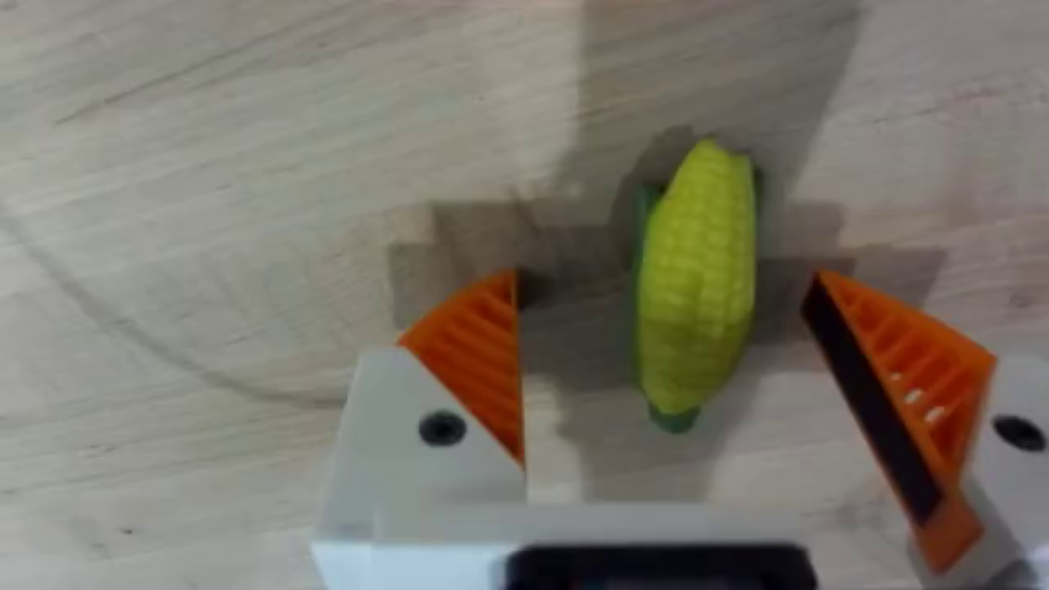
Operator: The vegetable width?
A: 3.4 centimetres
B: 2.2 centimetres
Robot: A
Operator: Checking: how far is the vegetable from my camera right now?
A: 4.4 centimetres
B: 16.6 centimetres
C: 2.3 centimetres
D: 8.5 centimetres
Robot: B
